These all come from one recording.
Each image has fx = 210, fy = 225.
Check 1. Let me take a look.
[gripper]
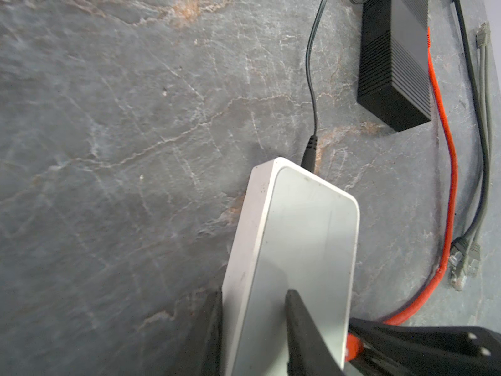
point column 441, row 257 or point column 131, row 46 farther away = point column 441, row 257
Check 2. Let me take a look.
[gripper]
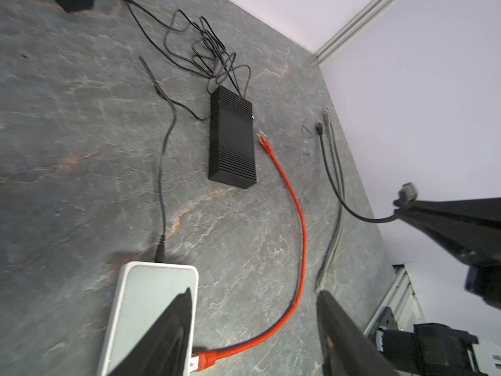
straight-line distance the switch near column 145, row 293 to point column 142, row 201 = 8.8 cm
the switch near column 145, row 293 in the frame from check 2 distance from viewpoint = 18.8 cm
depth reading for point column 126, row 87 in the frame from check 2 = 25.4 cm
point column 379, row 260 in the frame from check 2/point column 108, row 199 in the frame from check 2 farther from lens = point column 379, row 260 in the frame from check 2
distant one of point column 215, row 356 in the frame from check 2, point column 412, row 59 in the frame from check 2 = point column 412, row 59 in the frame from check 2
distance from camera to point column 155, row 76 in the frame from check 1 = 10.0 cm
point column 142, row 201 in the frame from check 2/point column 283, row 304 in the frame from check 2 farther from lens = point column 283, row 304 in the frame from check 2
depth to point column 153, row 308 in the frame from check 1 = 9.1 cm
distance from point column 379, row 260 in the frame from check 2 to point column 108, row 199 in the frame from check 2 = 62.6 cm
